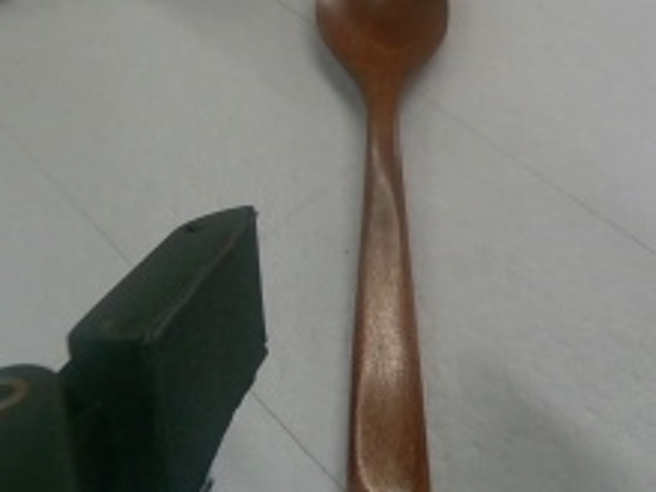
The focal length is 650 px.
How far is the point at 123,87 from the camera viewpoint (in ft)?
0.67

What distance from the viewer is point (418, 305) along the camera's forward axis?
0.510 feet

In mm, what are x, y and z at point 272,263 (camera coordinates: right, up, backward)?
(-13, -4, -166)

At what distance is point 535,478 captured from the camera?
131 millimetres

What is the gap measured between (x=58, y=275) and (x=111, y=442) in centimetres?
10.8

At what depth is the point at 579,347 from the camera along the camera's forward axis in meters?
0.14

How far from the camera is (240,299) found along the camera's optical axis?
90 mm

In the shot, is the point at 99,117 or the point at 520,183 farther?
the point at 99,117

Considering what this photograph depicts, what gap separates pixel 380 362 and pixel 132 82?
0.12 meters

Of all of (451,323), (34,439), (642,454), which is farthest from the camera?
(451,323)

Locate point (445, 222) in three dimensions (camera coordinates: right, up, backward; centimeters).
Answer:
(3.1, 0.6, -16.7)

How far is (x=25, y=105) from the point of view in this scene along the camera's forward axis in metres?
0.20

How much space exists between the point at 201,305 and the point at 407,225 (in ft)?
0.31

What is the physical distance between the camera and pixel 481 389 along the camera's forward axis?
0.14 metres

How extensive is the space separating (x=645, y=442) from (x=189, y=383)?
104mm

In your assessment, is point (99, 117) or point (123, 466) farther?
point (99, 117)

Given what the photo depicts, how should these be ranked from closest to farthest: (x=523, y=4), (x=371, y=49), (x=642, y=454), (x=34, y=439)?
(x=34, y=439), (x=642, y=454), (x=371, y=49), (x=523, y=4)

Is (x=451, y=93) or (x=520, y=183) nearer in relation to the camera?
(x=520, y=183)

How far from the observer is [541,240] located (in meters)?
0.16

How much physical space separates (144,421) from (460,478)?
83mm

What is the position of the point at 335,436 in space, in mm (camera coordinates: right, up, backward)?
(2, -40, -142)

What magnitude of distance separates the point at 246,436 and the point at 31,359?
0.05m

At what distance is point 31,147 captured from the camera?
194 millimetres
